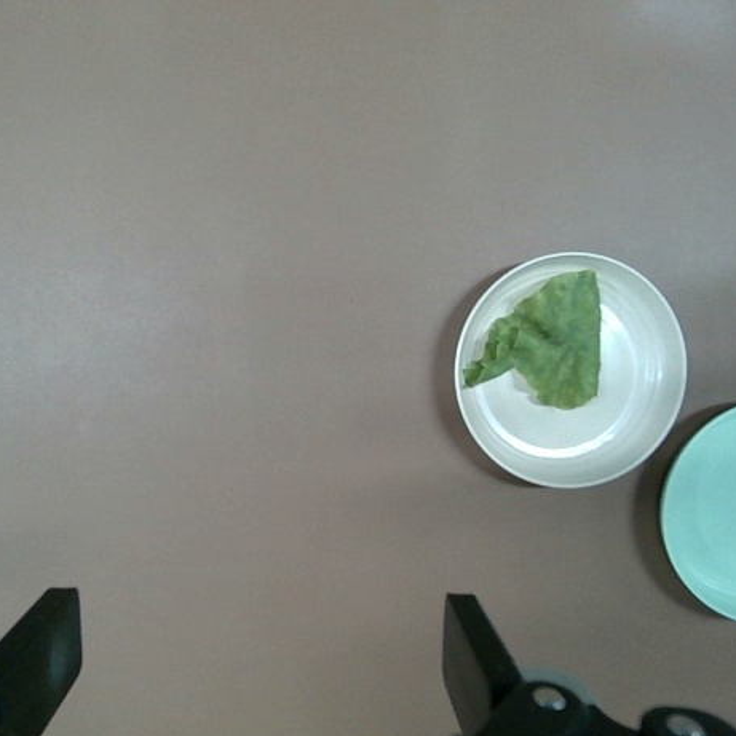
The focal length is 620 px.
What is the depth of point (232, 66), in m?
0.521
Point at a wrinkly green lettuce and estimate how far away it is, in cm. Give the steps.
Location: (550, 336)
Edges: (487, 340), (599, 340)
Apparent span = 599 - 487 = 112 px
Physical span ~ 9.4 cm
Distance from the camera = focal length * physical span / apparent span = 620 * 9.4 / 112 = 52.0 cm
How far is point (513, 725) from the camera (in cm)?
9.7
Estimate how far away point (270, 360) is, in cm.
53.5
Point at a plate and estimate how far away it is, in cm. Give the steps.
Location: (589, 446)
Edges: (569, 253), (569, 487)
Apparent span = 487 - 253 = 234 px
Physical span ~ 19.8 cm
Distance from the camera = focal length * physical span / apparent span = 620 * 19.8 / 234 = 52.5 cm
